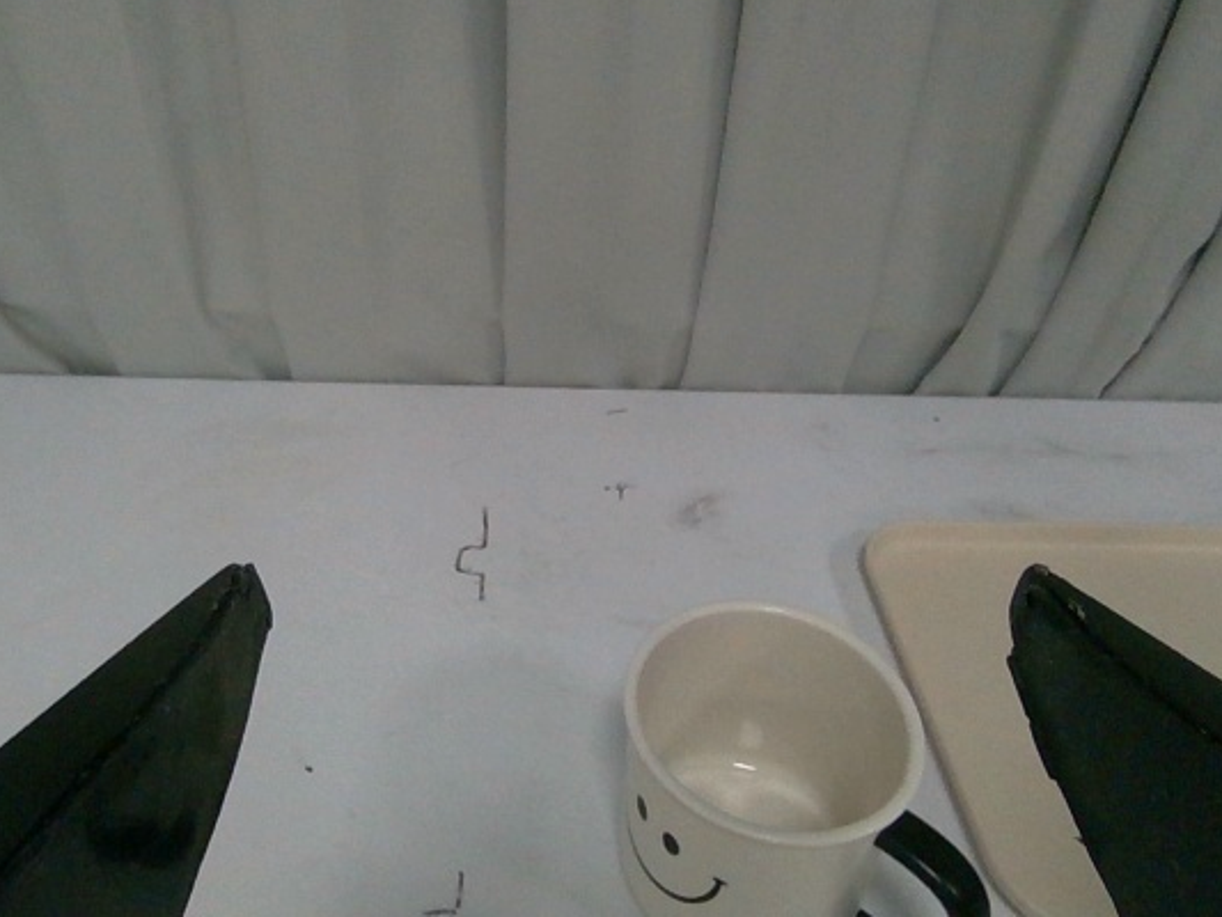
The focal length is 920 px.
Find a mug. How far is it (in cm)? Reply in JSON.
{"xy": [773, 732], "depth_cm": 36.9}
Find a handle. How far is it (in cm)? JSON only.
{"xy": [927, 853], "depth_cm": 27.0}
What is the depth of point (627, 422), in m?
0.598
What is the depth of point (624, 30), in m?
0.468
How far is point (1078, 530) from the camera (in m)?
0.496
